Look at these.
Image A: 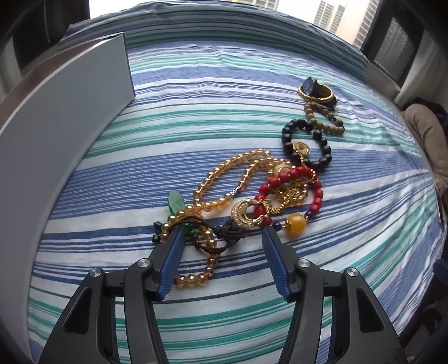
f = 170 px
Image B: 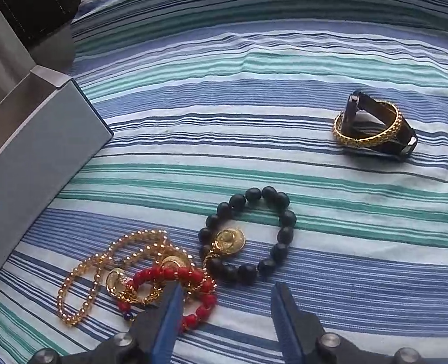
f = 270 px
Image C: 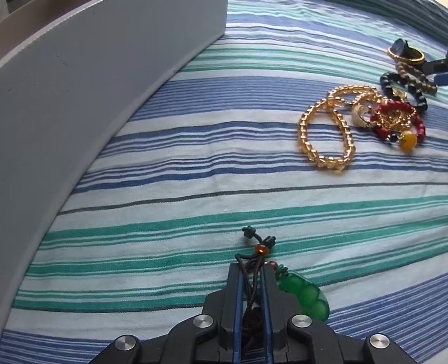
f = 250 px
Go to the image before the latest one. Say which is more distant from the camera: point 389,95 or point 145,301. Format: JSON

{"value": "point 389,95"}

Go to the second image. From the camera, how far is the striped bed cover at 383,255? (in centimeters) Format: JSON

{"value_cm": 15.4}

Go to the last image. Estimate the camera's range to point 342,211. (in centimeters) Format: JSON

{"value_cm": 14.4}

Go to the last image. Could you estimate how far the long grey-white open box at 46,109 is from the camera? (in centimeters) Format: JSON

{"value_cm": 10.6}

